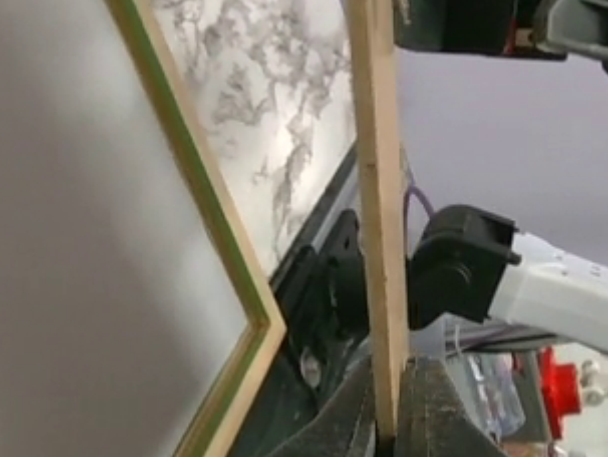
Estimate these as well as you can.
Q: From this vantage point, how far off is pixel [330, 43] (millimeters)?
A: ~754 mm
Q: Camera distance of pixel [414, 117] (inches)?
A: ~34.5 in
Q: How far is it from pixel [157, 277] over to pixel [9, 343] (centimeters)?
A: ~11.0 cm
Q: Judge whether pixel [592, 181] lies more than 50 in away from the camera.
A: no
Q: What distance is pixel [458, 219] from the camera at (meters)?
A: ~0.587 m
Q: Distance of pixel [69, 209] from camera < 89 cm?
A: yes
